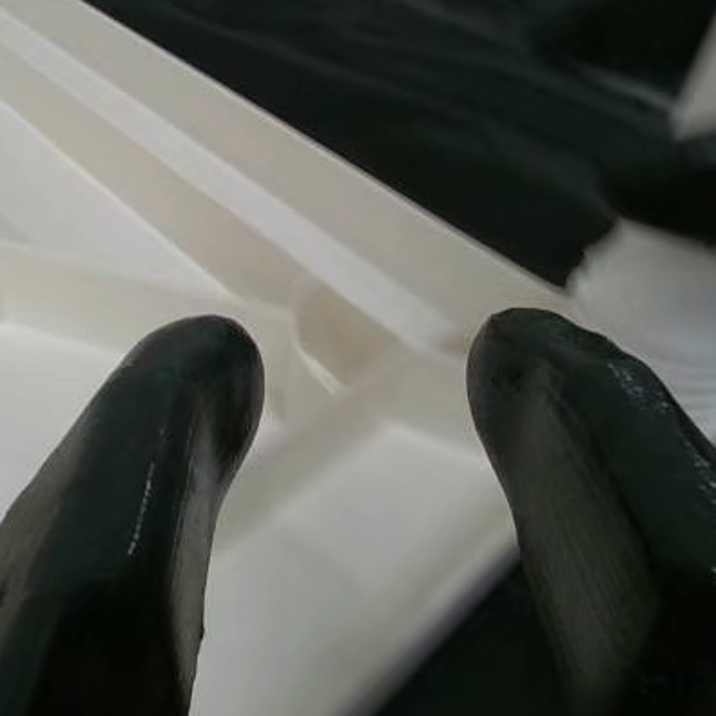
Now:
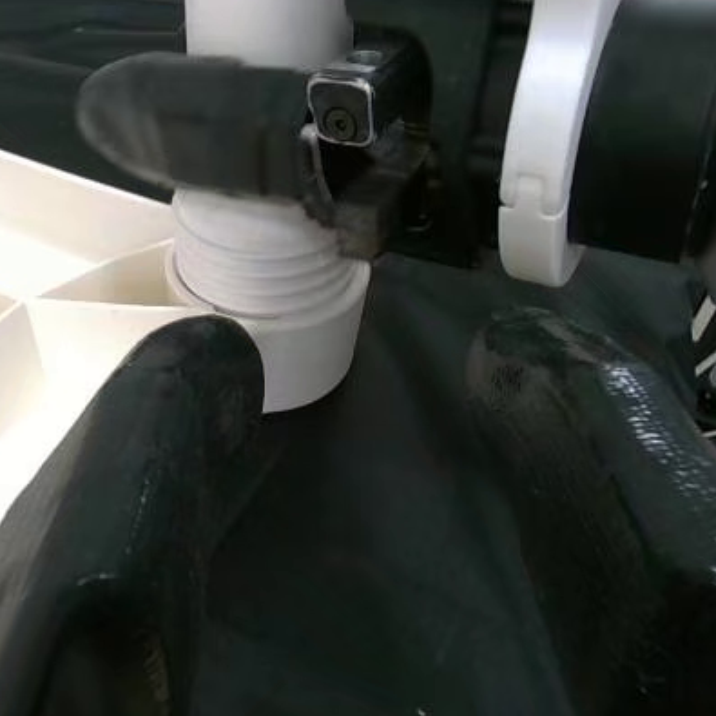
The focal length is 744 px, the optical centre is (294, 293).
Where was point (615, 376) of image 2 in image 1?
on the gripper
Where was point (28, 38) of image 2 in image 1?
[298, 36]
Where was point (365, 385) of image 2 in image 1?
hidden
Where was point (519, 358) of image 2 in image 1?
on the gripper
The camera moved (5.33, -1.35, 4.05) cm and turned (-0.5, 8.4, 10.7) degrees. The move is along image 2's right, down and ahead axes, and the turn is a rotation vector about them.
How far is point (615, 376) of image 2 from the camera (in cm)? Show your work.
Match in image 1: it moves with the camera, so can't triangulate
Estimated depth ≈ 7.2 cm
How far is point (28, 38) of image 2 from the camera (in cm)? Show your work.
Match in image 1: (298, 36)
Lens distortion: small
Corrected for the turn = (298, 36) rotated by (0.5, -8.4, -10.7) degrees = (139, 39)
Disparity in x = 139 − 28 = 111 px
Pixels from centre = 139 − 294 = -155 px
Depth = (focal length × move right − pixels from centre × move ahead) / disparity = (744 × 5.33 − (-155) × 4.05) / 111 = (3965.52 − (-627.75)) / 111 = 4593.27 / 111 = 41.4 cm
